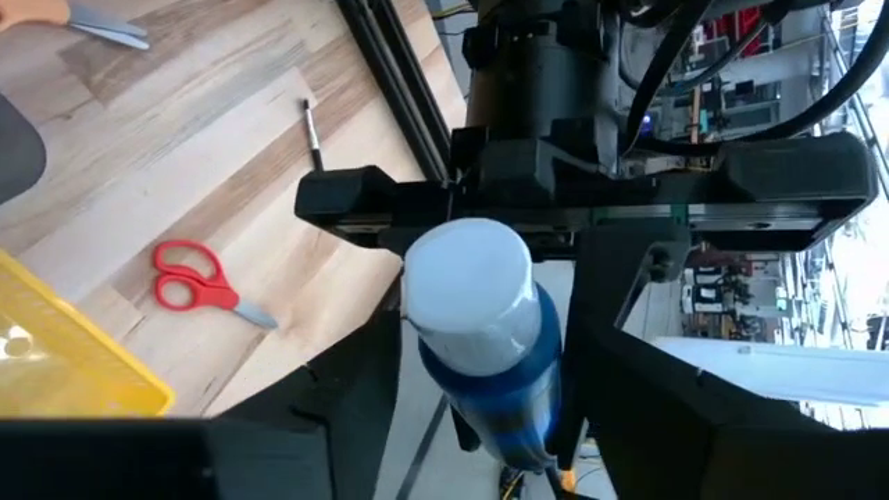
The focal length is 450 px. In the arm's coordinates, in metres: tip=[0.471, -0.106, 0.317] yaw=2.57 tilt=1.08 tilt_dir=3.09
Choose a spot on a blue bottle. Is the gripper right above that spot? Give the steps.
Blue bottle: pixel (489, 334)
Where the gripper would land: (488, 329)
Gap right in the image ≈ -0.021 m
Gap up in the image ≈ 0.001 m
Image right, in the arm's axes = (cos(yaw), sin(yaw)) = (cos(2.57), sin(2.57)) = (-0.841, 0.541)
Image up, in the arm's axes = (-sin(yaw), cos(yaw)) = (-0.541, -0.841)
Move = gap right × image right + gap up × image up = -0.021 × (-0.841, 0.541) + 0.001 × (-0.541, -0.841) = (0.017, -0.012) m
Goal = tip + move = (0.471, -0.106) + (0.017, -0.012) = (0.488, -0.118) m
Distance to move = √(0.017² + (-0.012)²) = 0.021 m
Lined up (within 0.02 m)? 0.021 ≥ 0.02, so no
